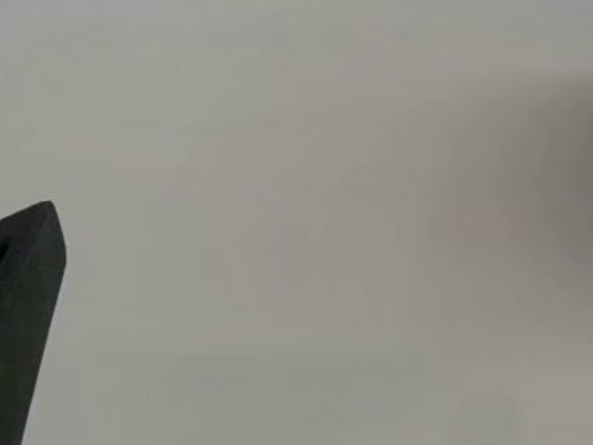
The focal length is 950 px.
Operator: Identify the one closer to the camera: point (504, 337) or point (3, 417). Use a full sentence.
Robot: Looking at point (504, 337) and point (3, 417), what sits nearer the lens is point (3, 417).
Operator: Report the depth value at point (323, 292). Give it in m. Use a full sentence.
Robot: The depth of point (323, 292) is 0.262 metres.
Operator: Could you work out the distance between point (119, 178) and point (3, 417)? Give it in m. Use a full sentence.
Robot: Going straight from point (119, 178) to point (3, 417) covers 0.214 metres.
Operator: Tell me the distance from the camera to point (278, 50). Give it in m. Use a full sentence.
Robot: Point (278, 50) appears at a camera distance of 0.373 metres.
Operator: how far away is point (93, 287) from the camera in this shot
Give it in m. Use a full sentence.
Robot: The depth of point (93, 287) is 0.268 metres.
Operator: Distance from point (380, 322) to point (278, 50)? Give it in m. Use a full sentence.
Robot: distance from point (278, 50) to point (380, 322) is roughly 0.155 metres
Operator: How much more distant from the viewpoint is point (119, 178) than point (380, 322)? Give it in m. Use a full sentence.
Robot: The offset in depth of point (119, 178) relative to point (380, 322) is 0.056 metres.
